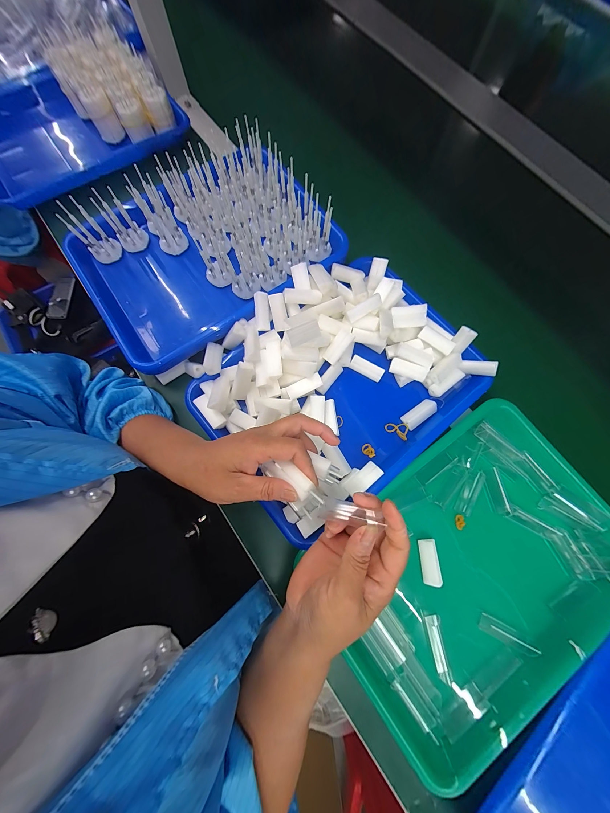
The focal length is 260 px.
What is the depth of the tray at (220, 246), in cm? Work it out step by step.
Opposite edges: (96, 305), (307, 177)
Real size ~ 33.6 cm
Size in the image = sqrt((307 - 96)**2 + (305 - 177)**2) = 247 px
Depth = focal length * real size / size in the image = 260 * 33.6 / 247 = 35.4 cm
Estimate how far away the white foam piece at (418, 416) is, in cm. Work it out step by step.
Opposite edges: (404, 425), (435, 402)
Real size ~ 5.0 cm
Size in the image = sqrt((435 - 404)**2 + (425 - 402)**2) = 39 px
Depth = focal length * real size / size in the image = 260 * 5.0 / 39 = 33.3 cm
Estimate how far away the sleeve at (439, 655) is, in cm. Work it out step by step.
Opposite edges: (430, 614), (444, 683)
Real size ~ 7.8 cm
Size in the image = sqrt((444 - 430)**2 + (683 - 614)**2) = 70 px
Depth = focal length * real size / size in the image = 260 * 7.8 / 70 = 29.0 cm
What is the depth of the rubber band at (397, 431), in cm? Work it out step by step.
Opposite edges: (384, 426), (407, 439)
Real size ~ 3.4 cm
Size in the image = sqrt((407 - 384)**2 + (439 - 426)**2) = 26 px
Depth = focal length * real size / size in the image = 260 * 3.4 / 26 = 34.0 cm
